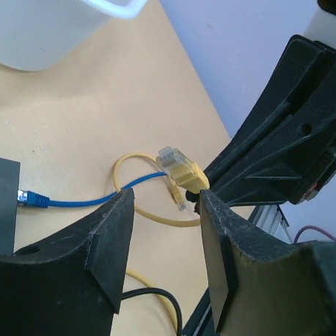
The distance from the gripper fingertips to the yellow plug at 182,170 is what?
My estimate: 0.7 in.

